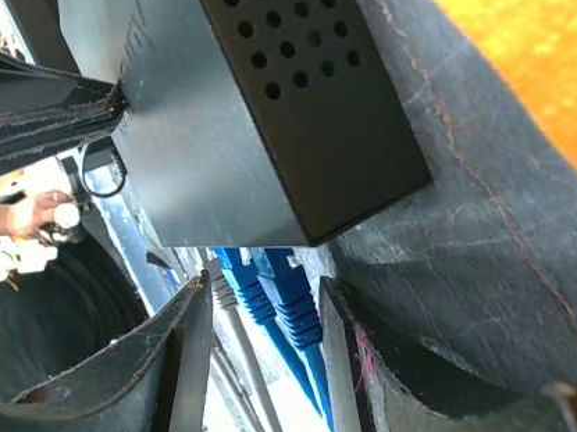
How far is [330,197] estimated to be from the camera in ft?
0.27

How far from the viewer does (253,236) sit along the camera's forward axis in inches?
4.11

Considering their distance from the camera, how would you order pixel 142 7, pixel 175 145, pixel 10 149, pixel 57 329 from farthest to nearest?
1. pixel 57 329
2. pixel 10 149
3. pixel 175 145
4. pixel 142 7

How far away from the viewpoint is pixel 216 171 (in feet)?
0.35

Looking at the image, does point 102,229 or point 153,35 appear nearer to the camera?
point 153,35

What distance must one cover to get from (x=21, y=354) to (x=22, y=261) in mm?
179

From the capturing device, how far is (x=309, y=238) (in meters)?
0.08

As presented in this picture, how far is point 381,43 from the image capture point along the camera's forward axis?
86 millimetres

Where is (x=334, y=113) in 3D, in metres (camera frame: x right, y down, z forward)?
(0.007, -0.016, 0.083)

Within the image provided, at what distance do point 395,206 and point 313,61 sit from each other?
1.39 inches

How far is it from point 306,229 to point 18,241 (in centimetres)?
108.0

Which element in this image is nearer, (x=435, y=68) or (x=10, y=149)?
(x=435, y=68)

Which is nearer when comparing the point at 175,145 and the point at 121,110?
the point at 175,145

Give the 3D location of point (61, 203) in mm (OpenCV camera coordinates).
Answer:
(-437, -24, 1035)

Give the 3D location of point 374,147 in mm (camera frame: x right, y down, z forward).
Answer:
(13, -11, 85)

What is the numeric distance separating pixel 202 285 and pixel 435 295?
0.06 meters

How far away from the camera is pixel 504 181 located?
0.08m

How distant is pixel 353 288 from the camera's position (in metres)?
0.14

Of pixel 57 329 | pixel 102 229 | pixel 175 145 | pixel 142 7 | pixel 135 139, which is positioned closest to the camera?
pixel 142 7

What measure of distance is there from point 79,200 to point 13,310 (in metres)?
0.24

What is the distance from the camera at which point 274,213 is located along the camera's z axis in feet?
0.29

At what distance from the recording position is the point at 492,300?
0.300 feet

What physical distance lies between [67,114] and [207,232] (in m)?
0.06
